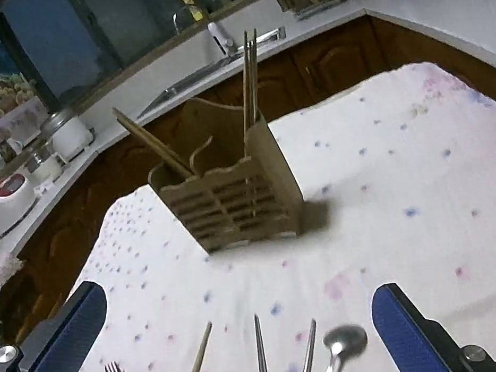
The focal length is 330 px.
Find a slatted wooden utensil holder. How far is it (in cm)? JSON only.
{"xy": [237, 196], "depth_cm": 37.8}
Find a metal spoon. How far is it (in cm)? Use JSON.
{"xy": [346, 342], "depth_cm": 24.1}
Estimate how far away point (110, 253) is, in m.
0.624
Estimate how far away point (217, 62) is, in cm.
174.3
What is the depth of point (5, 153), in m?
1.622
